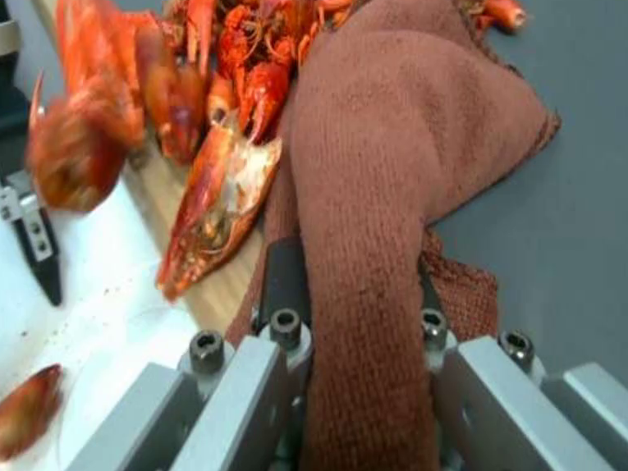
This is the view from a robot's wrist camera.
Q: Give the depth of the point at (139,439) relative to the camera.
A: Depth: 65 millimetres.
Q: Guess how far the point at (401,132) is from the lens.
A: The depth is 114 millimetres.
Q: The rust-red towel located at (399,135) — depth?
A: About 112 millimetres.
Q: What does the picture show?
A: A gripper is at a brown cloth beside a pile of red-orange shellfish pieces.
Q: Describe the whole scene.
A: A brown cloth lies across the middle of the view, between the gripper's grey fingers at the bottom. Red-orange shellfish pieces are piled at the upper left along a light wooden edge, with a white surface further left. A plain dark grey surface fills the right side.
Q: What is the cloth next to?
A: The brown cloth is next to a pile of red crayfish or shellfish pieces.
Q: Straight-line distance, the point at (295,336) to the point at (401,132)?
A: About 54 millimetres, straight-line.
